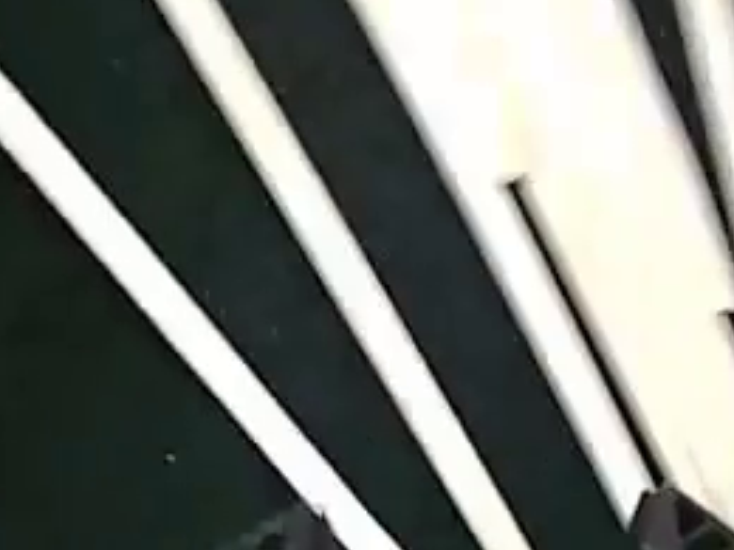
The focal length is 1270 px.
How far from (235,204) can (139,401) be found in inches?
1.20

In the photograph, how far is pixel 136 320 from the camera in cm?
17.9

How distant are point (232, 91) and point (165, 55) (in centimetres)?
1.0

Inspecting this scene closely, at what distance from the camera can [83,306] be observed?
178mm

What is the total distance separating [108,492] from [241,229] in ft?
0.134

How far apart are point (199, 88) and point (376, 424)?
53 mm

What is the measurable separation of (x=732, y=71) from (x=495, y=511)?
0.075 meters

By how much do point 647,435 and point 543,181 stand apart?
0.041 m

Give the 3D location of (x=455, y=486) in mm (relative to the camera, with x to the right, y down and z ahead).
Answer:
(13, 31, 184)

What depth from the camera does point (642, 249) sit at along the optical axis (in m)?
0.189

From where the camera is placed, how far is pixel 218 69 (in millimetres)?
182

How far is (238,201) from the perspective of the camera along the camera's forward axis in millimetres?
182

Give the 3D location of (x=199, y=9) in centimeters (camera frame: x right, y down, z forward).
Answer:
(-2.3, -3.6, 18.2)

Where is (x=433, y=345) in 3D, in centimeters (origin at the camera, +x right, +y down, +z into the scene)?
(1.0, 1.0, 18.5)

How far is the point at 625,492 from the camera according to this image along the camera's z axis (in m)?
0.188

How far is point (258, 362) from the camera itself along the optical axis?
0.595ft

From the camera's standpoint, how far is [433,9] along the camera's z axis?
0.609ft

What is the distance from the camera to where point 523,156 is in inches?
7.37
